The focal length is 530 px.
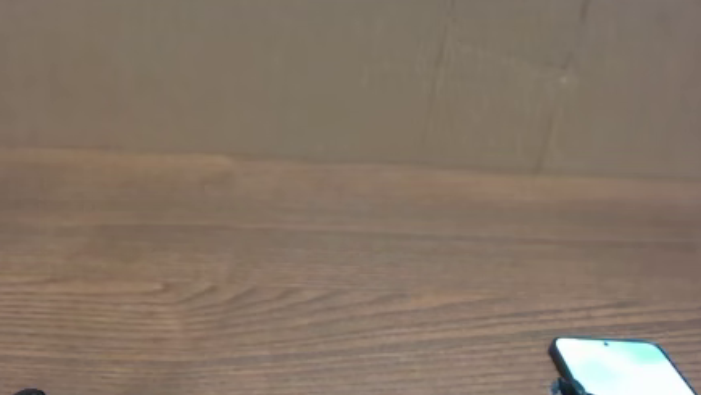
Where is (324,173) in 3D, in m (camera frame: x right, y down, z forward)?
(-0.030, -0.027, 0.593)

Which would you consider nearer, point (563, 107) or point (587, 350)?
point (587, 350)

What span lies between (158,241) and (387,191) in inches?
9.64

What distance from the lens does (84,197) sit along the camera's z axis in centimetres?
48.8

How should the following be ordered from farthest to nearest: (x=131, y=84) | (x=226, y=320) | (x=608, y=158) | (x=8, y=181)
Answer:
(x=608, y=158), (x=131, y=84), (x=8, y=181), (x=226, y=320)

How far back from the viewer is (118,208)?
1.561 ft

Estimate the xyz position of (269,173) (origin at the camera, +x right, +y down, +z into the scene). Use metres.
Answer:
(-0.090, -0.026, 0.579)

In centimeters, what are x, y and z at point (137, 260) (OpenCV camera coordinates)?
(-17.1, 5.0, 40.6)

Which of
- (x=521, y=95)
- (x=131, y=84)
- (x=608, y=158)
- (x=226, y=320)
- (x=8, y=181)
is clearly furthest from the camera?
(x=608, y=158)

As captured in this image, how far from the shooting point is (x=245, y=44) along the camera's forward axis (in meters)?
0.56

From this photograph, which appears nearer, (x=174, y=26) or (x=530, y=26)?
(x=174, y=26)

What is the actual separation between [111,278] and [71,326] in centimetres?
5.7

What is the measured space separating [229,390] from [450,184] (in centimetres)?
37.3

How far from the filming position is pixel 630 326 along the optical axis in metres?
0.40

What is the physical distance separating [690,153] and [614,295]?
13.29 inches

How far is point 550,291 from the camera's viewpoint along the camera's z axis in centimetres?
43.2

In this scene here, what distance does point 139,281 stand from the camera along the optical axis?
0.38 metres

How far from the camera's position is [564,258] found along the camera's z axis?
1.574ft

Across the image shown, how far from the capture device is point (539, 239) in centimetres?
50.5

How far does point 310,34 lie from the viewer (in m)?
0.57

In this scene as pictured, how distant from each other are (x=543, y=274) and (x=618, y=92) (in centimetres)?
29.3

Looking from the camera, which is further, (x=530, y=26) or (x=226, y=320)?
(x=530, y=26)

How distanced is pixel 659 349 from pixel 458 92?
0.34 m
